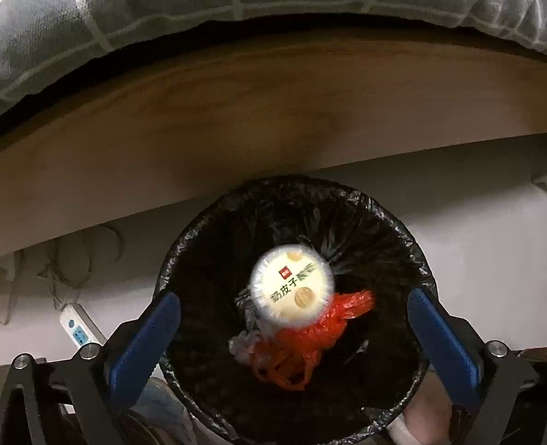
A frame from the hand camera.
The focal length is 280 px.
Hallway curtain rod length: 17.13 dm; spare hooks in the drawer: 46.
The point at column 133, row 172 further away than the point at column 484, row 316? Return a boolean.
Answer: False
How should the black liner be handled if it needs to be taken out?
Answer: Gather its rim and lift gently, keeping the contents inside.
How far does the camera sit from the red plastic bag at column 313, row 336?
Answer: 0.338 metres.
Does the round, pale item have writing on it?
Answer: Yes, it does.
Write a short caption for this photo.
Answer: Looking down into a lined bin beside a bed
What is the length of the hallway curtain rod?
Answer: 17.13 dm
